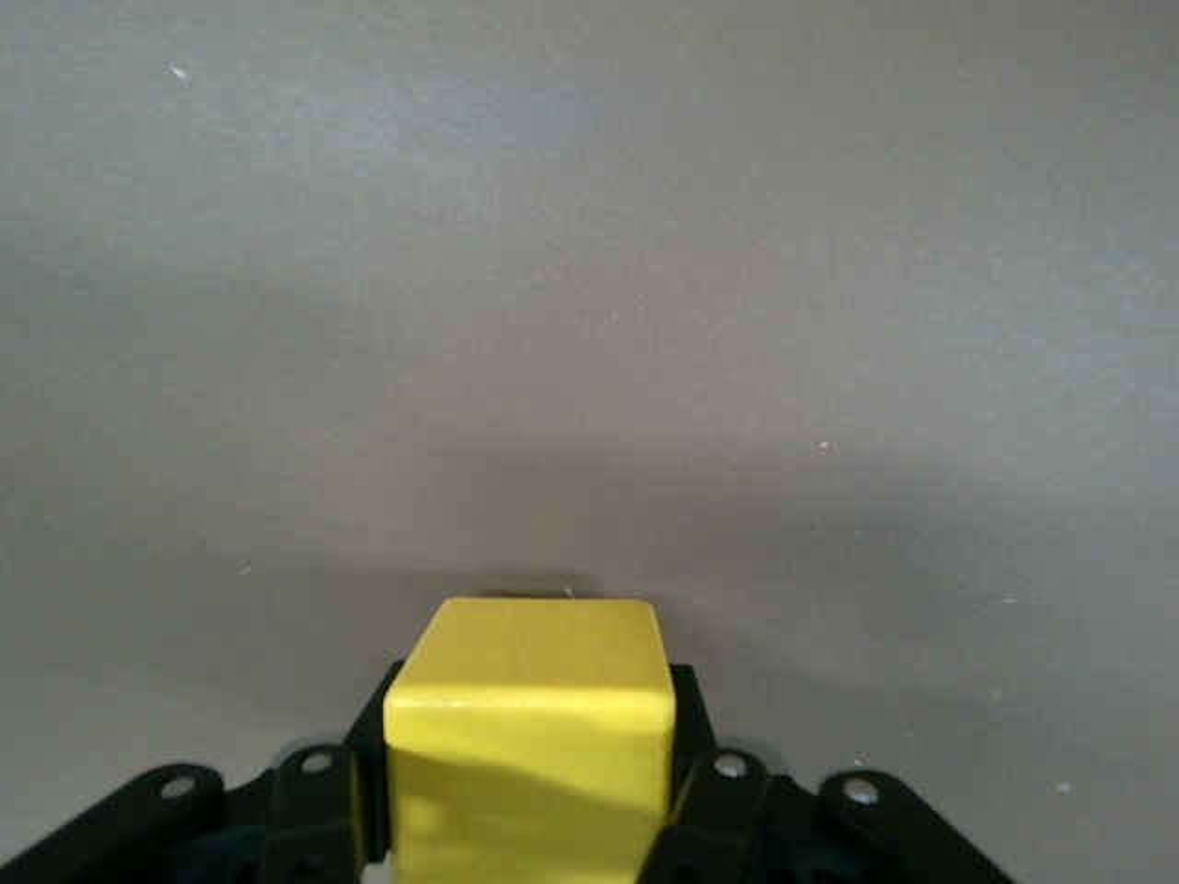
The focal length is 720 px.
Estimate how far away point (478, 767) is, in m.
0.123
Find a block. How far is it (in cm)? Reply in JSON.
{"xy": [529, 728], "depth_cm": 12.3}
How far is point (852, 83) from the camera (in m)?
0.163
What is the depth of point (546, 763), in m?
0.124
